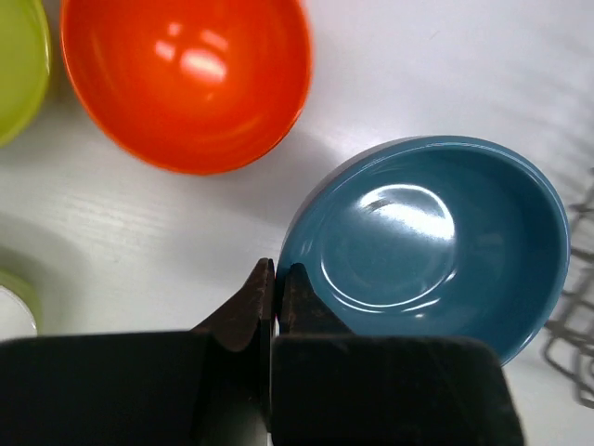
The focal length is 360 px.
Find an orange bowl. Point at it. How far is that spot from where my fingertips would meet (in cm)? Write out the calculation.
Where the fingertips would meet: at (285, 268), depth: about 14.9 cm
Orange bowl: at (197, 85), depth: about 20.8 cm
Ahead = object depth - fingertip depth = 20.8 - 14.9 = 5.9 cm
Right of the fingertips: about -5.3 cm
Down from the fingertips: about -9.8 cm
Distance = sqrt(ahead^2 + right^2 + down^2) = sqrt(5.9^2 + (-5.3)^2 + (-9.8)^2) = 12.6 cm
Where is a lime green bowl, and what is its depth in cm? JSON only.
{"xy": [25, 48], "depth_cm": 19.3}
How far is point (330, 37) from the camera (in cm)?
23.0
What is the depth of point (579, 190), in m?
0.300
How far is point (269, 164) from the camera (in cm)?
24.3
